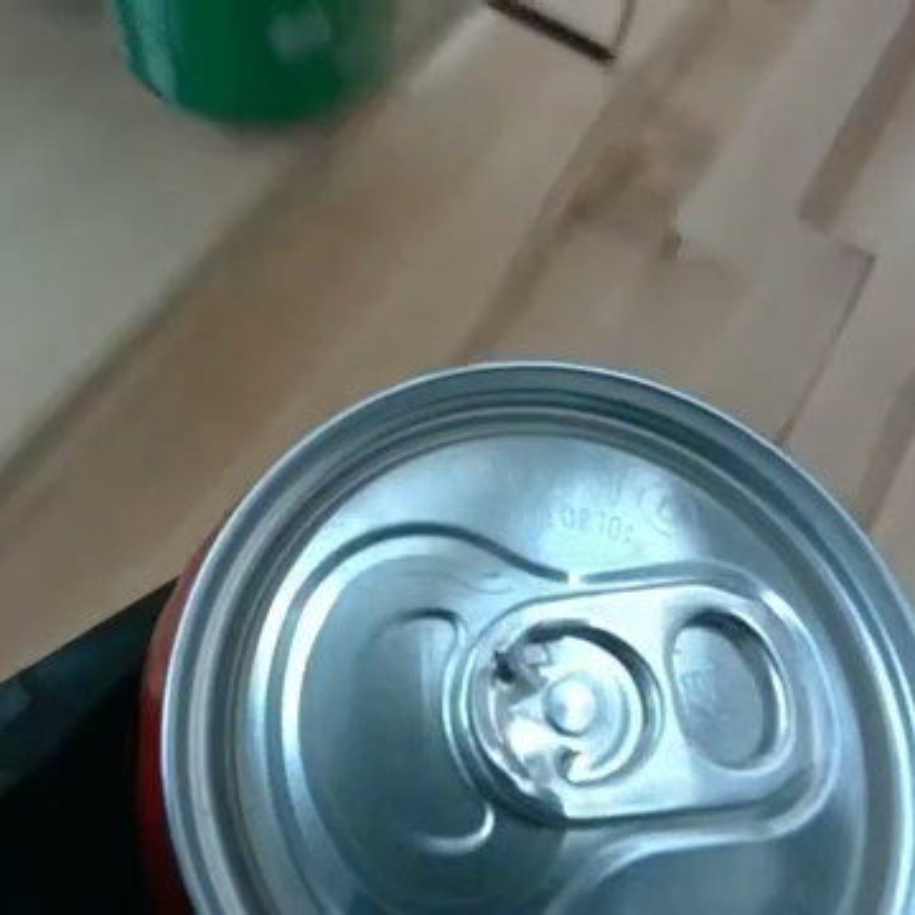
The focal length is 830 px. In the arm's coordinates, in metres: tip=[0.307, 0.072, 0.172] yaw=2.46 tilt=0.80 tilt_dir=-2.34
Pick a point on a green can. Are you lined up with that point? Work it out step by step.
Green can: at (252, 52)
Where the gripper would land if lowered straight down: (469, 608)
Error right in the picture ≈ -0.038 m
Error up in the picture ≈ 0.115 m
Picture right, in the arm's axes = (cos(yaw), sin(yaw)) = (cos(2.46), sin(2.46)) = (-0.777, 0.630)
Picture up, in the arm's axes = (-sin(yaw), cos(yaw)) = (-0.630, -0.777)
Move = error right × picture right + error up × picture up = -0.038 × (-0.777, 0.630) + 0.115 × (-0.630, -0.777) = (-0.043, -0.113) m
Target = tip + move = (0.307, 0.072) + (-0.043, -0.113) = (0.264, -0.041) m
Distance to move = √((-0.043)² + (-0.113)²) = 0.121 m
Lined up (within 0.02 m)? 0.121 ≥ 0.02, so no
